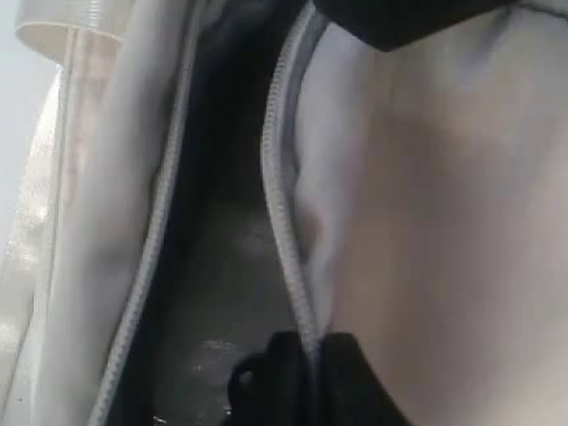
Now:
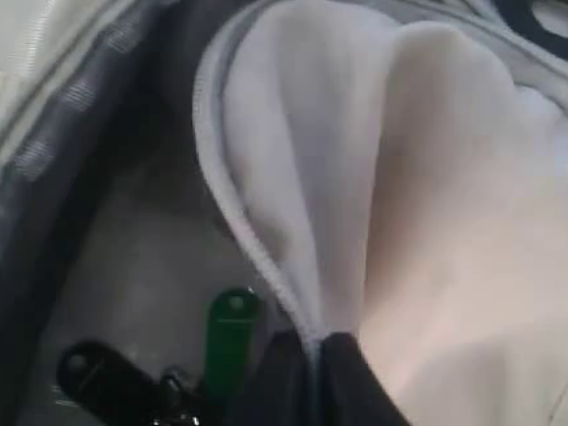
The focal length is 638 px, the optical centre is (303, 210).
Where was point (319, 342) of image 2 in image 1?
on the gripper
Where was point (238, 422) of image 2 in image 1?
on the gripper
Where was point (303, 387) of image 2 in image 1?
on the gripper
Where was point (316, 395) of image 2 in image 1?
on the gripper
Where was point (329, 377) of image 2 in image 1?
on the gripper
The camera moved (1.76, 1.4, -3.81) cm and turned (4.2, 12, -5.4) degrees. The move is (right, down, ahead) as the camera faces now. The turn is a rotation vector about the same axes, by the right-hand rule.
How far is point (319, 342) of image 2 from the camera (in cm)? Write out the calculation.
Same point in image 1: it moves with the camera, so can't triangulate
Estimated depth ≈ 10.9 cm
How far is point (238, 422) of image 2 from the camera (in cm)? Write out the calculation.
Same point in image 1: it moves with the camera, so can't triangulate
Estimated depth ≈ 8.5 cm
